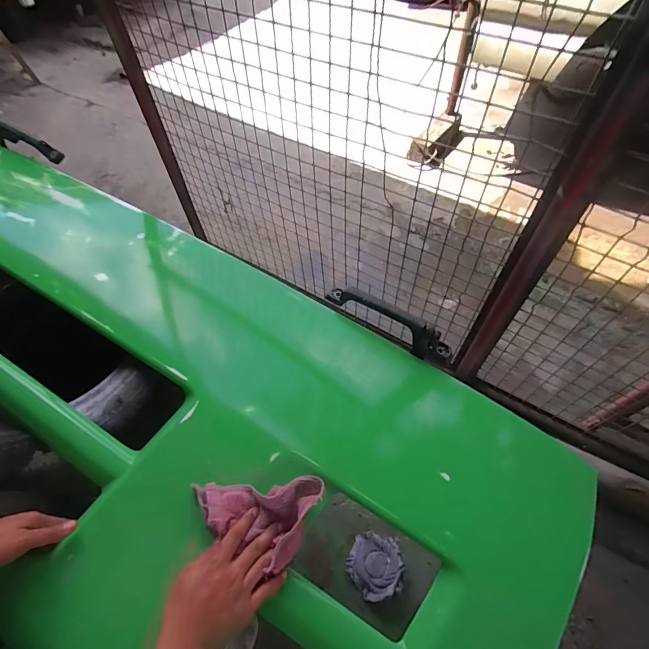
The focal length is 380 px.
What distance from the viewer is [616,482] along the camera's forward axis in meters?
1.08

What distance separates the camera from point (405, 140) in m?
0.84

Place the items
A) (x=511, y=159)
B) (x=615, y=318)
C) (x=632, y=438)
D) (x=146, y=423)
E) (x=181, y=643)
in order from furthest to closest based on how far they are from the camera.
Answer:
(x=632, y=438), (x=615, y=318), (x=511, y=159), (x=146, y=423), (x=181, y=643)

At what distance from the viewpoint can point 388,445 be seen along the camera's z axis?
1349 mm

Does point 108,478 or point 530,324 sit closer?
point 108,478

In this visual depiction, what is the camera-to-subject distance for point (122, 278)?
1.45 metres

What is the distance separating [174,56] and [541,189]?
3.003ft

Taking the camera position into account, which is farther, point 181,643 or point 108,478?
point 108,478

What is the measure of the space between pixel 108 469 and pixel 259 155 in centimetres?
91.0

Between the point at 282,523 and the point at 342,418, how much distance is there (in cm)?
90.2

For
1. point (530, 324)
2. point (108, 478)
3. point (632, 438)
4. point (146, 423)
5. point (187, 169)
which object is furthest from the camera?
point (187, 169)

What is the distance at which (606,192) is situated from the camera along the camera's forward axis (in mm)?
698

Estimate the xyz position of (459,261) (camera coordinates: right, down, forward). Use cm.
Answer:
(35.5, -16.7, 100.4)

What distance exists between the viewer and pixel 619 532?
1103 mm

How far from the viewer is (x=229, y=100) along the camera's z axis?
1018 millimetres

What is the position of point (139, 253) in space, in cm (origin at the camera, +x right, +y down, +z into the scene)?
(-66.9, -25.8, 138.0)

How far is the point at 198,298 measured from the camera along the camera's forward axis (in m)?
1.44

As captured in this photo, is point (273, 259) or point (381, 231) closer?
point (381, 231)

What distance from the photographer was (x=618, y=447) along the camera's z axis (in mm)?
1176

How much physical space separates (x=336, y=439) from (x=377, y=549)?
1.332 feet

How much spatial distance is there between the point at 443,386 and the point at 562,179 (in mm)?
723

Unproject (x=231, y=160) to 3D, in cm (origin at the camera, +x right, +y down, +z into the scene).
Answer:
(-29.5, -51.7, 120.6)

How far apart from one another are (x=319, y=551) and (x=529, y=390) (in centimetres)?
83.9
